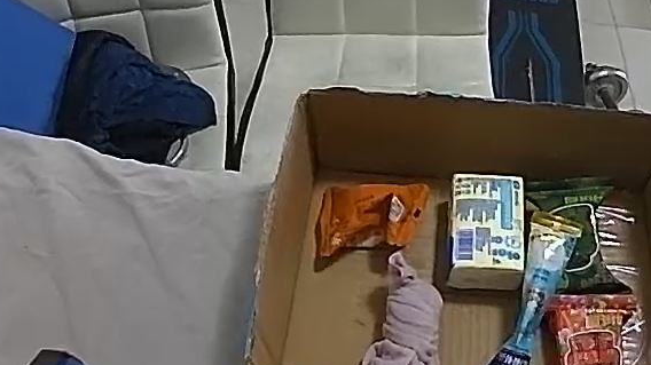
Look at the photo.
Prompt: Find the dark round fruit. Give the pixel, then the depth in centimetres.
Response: not visible

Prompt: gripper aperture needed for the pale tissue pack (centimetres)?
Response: 6.2

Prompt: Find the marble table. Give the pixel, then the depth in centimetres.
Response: not in this picture

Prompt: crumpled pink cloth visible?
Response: yes

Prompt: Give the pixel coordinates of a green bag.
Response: column 582, row 227

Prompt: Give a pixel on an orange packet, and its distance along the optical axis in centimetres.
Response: column 362, row 217, 56.5 centimetres

